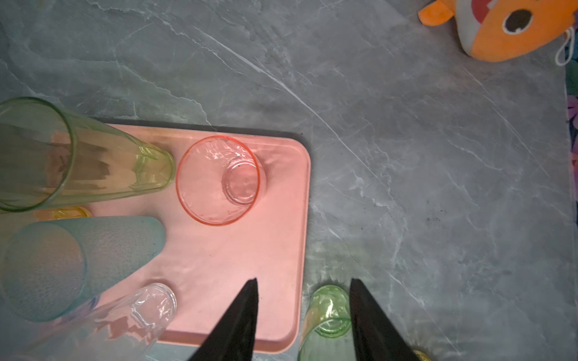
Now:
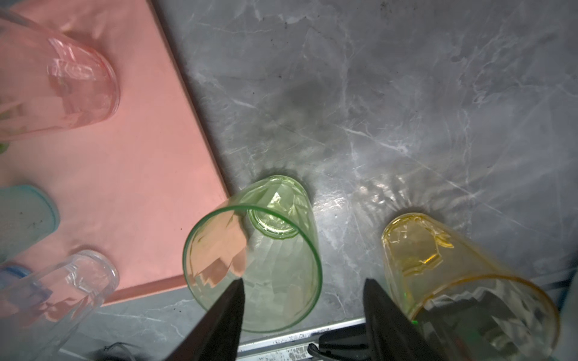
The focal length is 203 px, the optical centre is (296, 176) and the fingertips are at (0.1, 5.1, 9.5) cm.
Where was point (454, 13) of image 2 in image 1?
[462, 239]
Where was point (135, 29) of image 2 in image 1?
[292, 169]
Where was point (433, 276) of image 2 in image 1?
out of view
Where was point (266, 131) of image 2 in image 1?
[341, 255]
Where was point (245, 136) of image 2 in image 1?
[326, 252]
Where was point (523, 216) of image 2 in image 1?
out of view
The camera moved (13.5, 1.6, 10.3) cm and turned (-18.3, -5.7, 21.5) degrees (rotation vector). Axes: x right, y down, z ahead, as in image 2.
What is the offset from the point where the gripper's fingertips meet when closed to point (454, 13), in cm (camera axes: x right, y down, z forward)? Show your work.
Match in image 1: (462, 239)
Lens distortion: small, but non-square pixels can throw off triangulation
Depth by eye ≈ 15.0 cm
Right of the camera ≈ 11.7 cm
Down from the camera ≈ -11.3 cm
From the fingertips = (right, down, depth) − fingertips = (11.7, -11.3, 15.0) − (0.1, 5.1, 9.5) = (11.6, -16.4, 5.5) cm
Would the fingertips close on that exact spot? no
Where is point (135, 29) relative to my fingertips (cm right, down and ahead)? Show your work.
Match in image 1: (292, 169)
Lens distortion: small
Corrected for the turn = (292, 169) rotated by (18.3, 5.7, -21.5) degrees = (297, 101)
Shift in x = 297 − 135 = 162 px
Pixels from centre = 297 − 296 = 1 px
Depth = (focal length × move right − pixels from centre × move ahead) / shift = (203 × 13.5 − 1 × 10.3) / 162 = (2740.5 − 10.3) / 162 = 2730.2 / 162 = 16.9 cm
Right of the camera ≈ -13.6 cm
Down from the camera ≈ -11.5 cm
From the fingertips = (right, down, depth) − fingertips = (-13.6, -11.5, 16.9) − (0.1, 5.1, 9.5) = (-13.7, -16.6, 7.4) cm
Would the fingertips close on that exact spot? no
